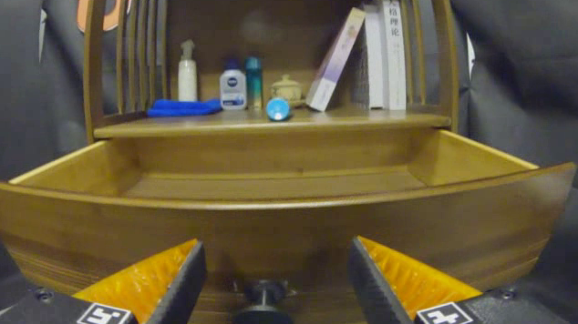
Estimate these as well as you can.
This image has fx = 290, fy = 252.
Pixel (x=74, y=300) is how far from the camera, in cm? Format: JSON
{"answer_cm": 6.7}

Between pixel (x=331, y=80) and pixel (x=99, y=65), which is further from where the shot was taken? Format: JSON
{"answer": "pixel (x=331, y=80)"}

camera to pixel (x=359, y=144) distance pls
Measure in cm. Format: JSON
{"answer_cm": 47.9}

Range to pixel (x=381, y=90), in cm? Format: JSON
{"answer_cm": 56.1}

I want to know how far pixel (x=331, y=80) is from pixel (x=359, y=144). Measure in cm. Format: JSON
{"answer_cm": 16.7}

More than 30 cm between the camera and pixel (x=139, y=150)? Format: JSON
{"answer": true}

